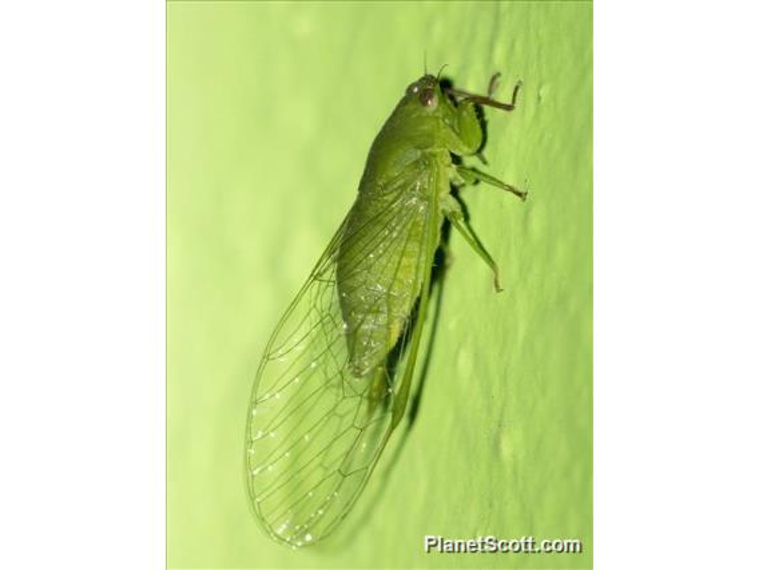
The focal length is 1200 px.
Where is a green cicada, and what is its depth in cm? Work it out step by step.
Position in the image: (362, 320)
Opposite edges: (274, 537), (450, 87)
Span in pixels = sqrt((450 - 274)^2 + (537 - 87)^2) = 483 px
Physical span ≈ 3.0 cm
Distance = focal length * physical span / span in pixels = 1200 * 3.0 / 483 = 7.5 cm
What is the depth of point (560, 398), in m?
0.066
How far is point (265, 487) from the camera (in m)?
0.071
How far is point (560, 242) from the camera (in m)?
0.066
